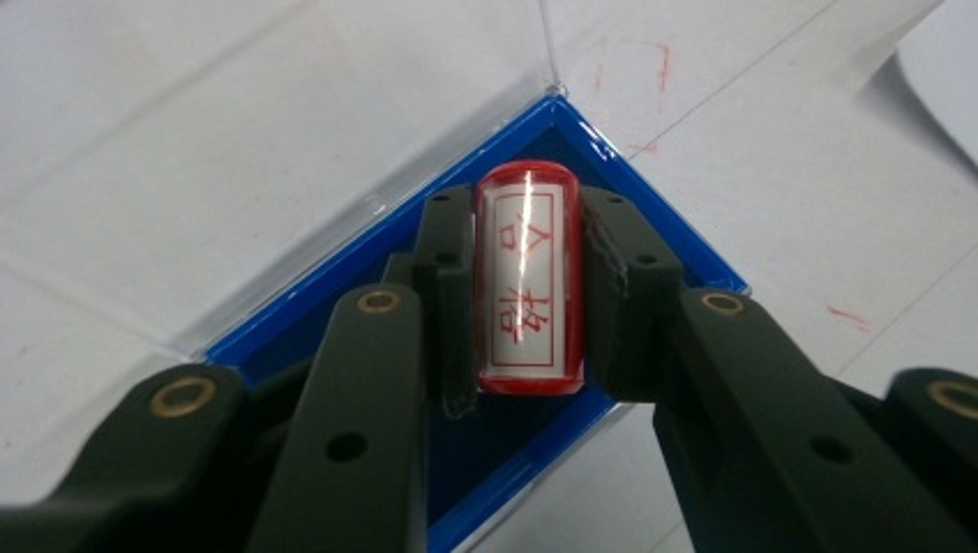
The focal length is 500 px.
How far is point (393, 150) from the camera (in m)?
0.170
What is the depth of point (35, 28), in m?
0.183
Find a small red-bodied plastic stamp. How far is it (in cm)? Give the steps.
Position in the image: (527, 192)
Edges: (529, 162), (529, 392)
Size in the image = 392 - 162 = 230 px
True size ≈ 4.7 cm
Depth = focal length × true size / size in the image = 500 × 4.7 / 230 = 10.2 cm
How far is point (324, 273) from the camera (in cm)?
14.2
